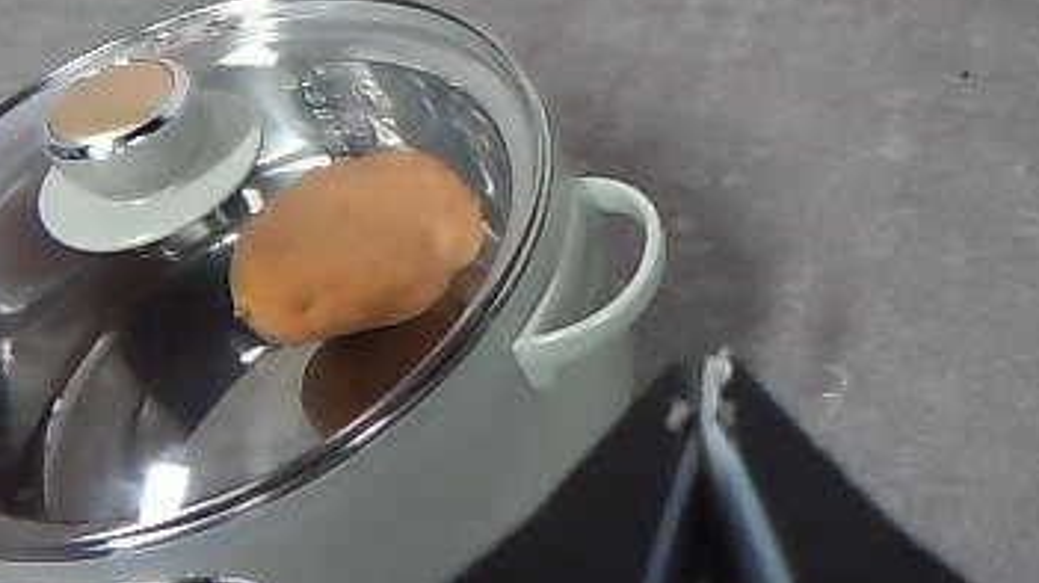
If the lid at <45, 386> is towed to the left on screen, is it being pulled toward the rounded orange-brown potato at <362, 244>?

no

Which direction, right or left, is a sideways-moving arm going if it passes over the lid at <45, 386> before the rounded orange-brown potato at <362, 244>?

right

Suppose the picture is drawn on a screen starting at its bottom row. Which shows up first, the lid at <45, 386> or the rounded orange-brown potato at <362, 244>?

the lid

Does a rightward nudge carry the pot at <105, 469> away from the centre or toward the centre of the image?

toward the centre

